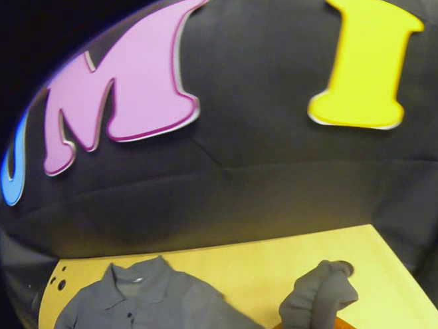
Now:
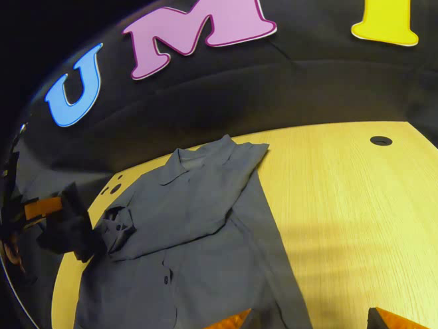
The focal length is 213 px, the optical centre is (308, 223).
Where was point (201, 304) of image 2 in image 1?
out of view
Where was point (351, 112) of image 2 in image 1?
[305, 223]
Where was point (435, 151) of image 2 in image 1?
[407, 273]
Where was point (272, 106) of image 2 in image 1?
[206, 223]
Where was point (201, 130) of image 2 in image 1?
[132, 243]
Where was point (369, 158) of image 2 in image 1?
hidden
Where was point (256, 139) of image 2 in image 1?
[196, 262]
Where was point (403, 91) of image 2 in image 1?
[370, 191]
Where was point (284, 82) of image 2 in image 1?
[215, 196]
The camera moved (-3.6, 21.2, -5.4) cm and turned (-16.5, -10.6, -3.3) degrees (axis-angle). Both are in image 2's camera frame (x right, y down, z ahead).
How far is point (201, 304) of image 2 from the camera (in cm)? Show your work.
Match in image 1: out of view, so can't triangulate
Depth by eye ≈ 23.0 cm
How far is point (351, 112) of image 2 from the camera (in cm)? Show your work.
Match in image 1: (305, 223)
Lens distortion: too large to triangulate
Depth by eye ≈ 50.5 cm
